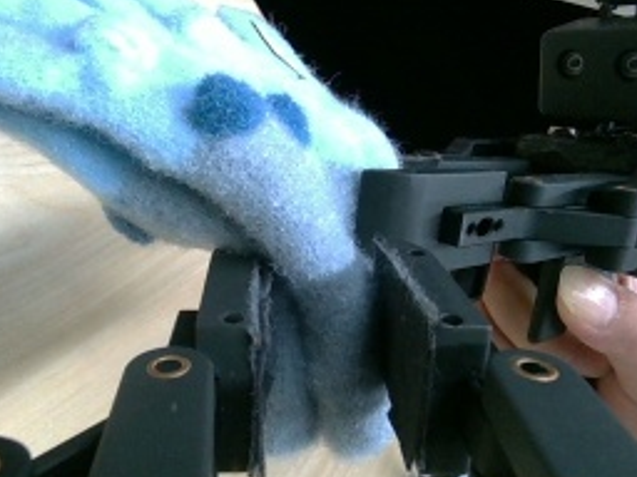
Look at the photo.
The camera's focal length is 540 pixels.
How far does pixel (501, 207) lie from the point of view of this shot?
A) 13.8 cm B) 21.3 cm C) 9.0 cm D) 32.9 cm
A
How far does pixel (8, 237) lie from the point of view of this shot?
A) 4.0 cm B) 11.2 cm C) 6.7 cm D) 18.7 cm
D
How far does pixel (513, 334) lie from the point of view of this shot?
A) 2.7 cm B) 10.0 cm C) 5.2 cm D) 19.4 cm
D
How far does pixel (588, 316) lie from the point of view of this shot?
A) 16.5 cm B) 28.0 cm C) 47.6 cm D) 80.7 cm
A
